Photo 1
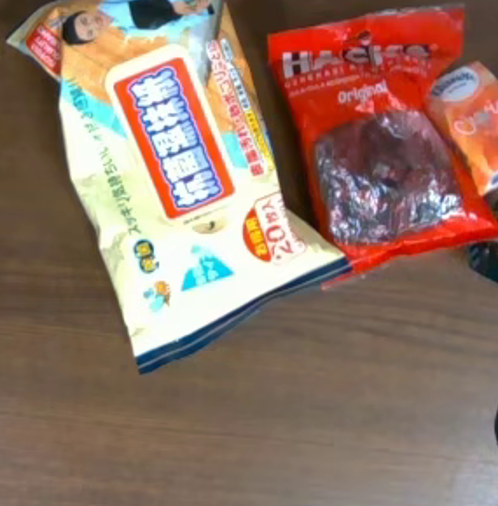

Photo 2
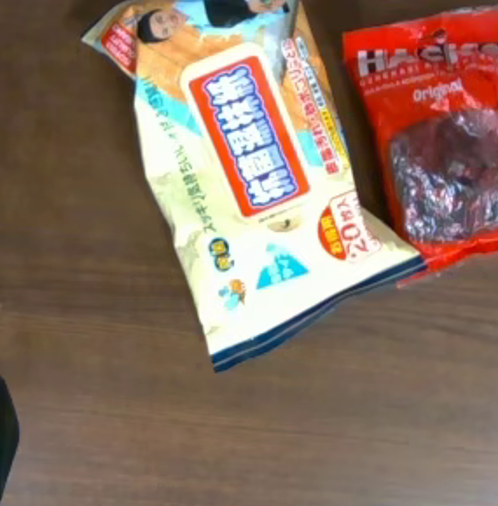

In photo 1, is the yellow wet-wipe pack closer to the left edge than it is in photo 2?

Yes

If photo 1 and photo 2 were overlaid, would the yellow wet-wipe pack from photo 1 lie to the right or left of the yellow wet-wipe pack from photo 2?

Left

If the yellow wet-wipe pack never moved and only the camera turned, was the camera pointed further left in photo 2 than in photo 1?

Yes

